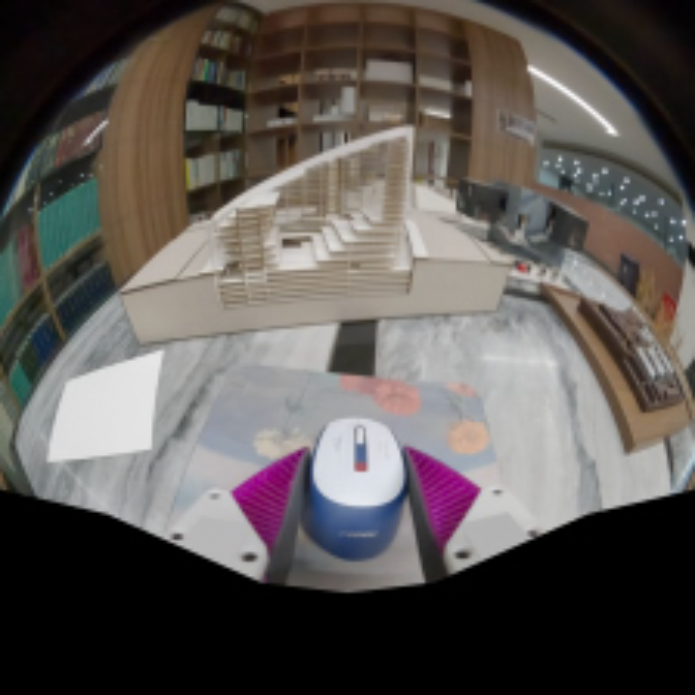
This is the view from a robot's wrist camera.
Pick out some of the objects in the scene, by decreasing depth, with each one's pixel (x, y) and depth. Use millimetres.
- computer monitor: [476, 200]; 524 mm
- architectural model: [336, 228]; 323 mm
- floral mat: [262, 414]; 233 mm

